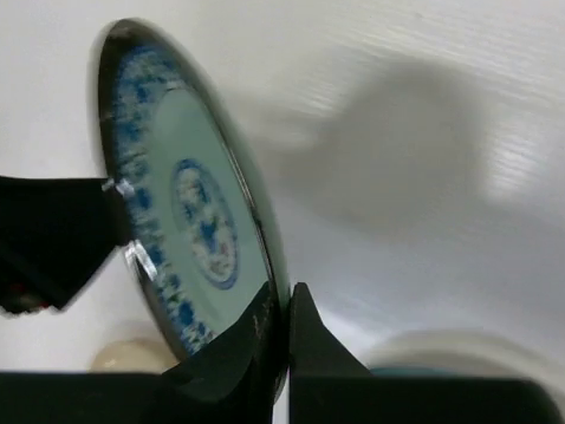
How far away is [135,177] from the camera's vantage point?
20.0 cm

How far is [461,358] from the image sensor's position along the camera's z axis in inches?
9.62

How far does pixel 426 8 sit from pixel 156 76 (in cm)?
14.3

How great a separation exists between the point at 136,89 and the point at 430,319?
188 mm

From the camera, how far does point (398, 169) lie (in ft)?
0.82

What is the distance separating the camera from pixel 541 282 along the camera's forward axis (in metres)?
0.22

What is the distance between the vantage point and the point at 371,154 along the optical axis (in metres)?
0.26

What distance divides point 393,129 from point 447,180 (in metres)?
0.04

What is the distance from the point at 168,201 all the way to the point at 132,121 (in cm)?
3.4

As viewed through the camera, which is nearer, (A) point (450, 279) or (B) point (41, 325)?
(A) point (450, 279)

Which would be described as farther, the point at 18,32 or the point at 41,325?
the point at 41,325

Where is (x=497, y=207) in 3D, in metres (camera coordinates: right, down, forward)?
(0.107, -0.002, 0.225)

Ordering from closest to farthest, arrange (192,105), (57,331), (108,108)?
(192,105), (108,108), (57,331)

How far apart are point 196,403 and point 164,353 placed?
0.35m

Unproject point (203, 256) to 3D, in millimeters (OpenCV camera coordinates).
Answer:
(-31, 18, 186)

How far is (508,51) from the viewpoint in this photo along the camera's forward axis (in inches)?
8.44

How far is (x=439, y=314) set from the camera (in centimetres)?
24.9

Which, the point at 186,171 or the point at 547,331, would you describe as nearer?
the point at 186,171

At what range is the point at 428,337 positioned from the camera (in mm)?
254

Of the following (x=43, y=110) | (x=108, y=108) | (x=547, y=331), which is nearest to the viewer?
(x=108, y=108)

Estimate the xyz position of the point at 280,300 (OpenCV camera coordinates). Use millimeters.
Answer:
(0, 24, 124)

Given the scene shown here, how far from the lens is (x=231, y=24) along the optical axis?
301 mm
